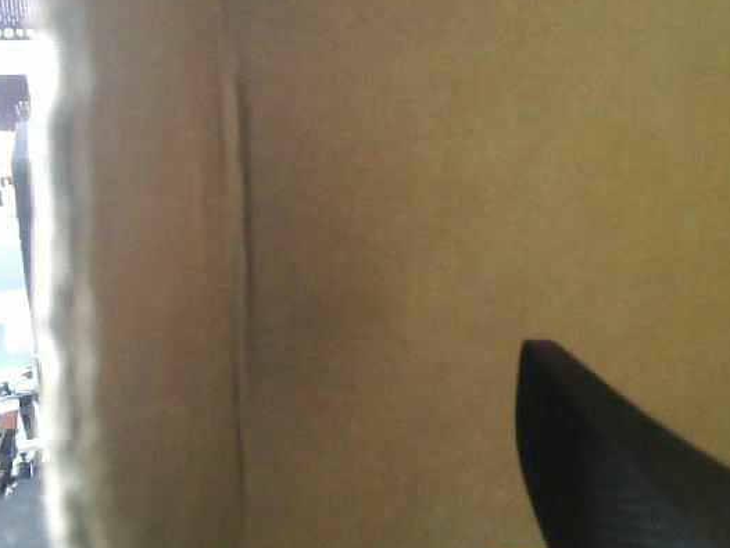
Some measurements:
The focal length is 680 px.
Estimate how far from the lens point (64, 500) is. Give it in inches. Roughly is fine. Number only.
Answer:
3
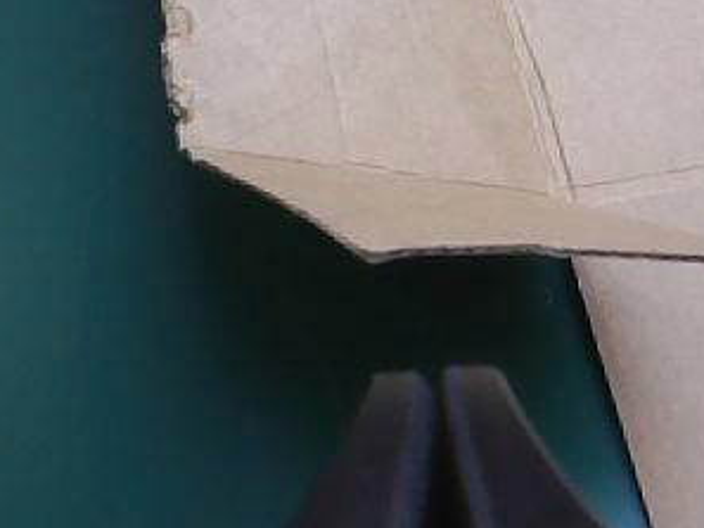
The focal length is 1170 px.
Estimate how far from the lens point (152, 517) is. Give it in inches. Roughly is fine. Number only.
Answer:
10
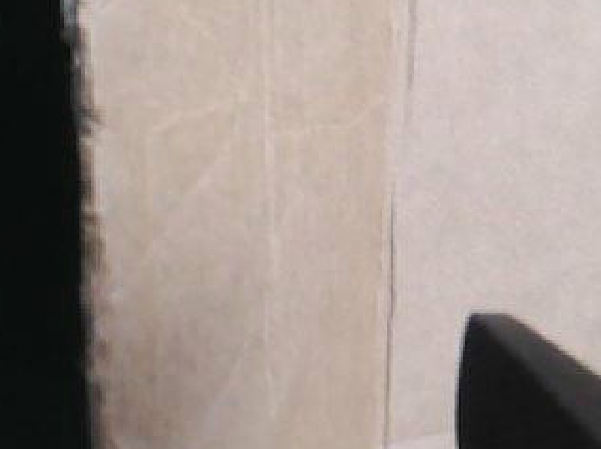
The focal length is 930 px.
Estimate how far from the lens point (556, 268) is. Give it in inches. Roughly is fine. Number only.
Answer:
9
